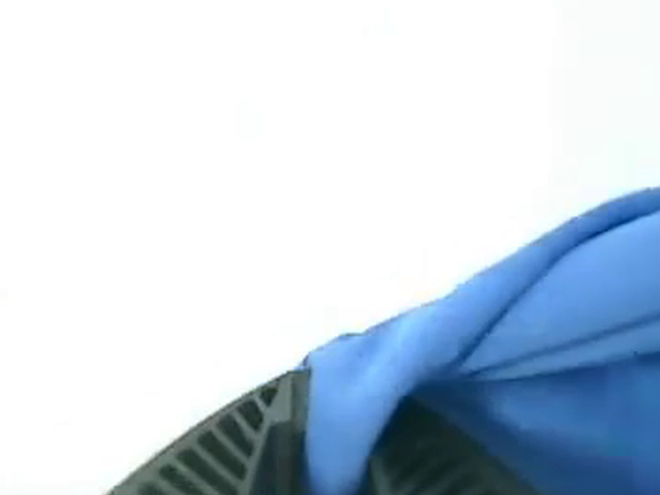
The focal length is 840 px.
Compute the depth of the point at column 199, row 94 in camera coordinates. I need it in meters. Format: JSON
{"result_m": 0.417}
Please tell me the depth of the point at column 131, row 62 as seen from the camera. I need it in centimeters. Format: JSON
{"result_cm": 41.6}
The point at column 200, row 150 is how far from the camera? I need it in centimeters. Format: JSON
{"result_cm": 43.2}
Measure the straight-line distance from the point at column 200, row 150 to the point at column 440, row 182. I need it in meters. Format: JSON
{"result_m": 0.123}
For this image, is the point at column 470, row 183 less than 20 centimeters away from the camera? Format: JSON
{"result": false}
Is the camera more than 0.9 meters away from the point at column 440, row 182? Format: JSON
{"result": false}
